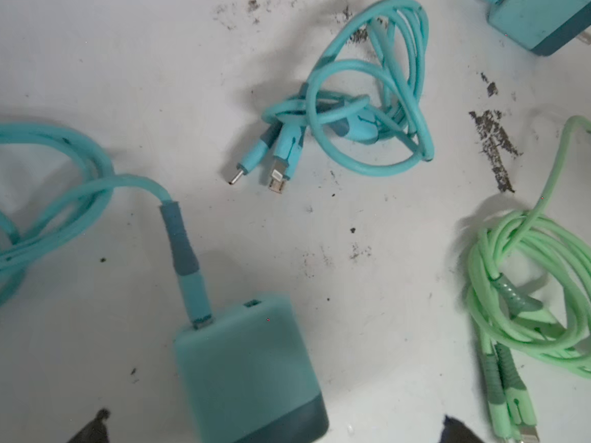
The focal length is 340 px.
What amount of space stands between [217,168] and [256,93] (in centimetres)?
4.1

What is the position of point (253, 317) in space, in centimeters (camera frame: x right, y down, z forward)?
(-1.4, 2.9, 10.7)

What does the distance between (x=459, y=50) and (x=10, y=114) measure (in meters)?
0.23

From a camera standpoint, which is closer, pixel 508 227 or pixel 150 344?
pixel 150 344

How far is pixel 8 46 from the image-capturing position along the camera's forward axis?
5.25 inches

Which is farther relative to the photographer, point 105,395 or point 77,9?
point 77,9

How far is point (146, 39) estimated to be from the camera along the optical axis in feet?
0.50

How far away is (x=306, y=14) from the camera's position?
0.18 metres

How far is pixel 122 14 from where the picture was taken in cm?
15.2

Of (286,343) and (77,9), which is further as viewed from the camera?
(77,9)

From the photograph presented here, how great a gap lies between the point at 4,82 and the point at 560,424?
282 mm

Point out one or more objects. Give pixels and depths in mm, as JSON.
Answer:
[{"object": "teal plug", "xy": [250, 391], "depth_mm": 103}]

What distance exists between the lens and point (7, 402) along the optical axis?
0.10 meters

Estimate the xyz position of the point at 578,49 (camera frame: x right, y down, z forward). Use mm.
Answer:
(187, -106, 248)

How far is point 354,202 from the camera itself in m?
0.17

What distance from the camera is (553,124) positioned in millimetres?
222

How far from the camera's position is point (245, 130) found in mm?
156

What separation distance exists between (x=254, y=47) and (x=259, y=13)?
1.9 centimetres
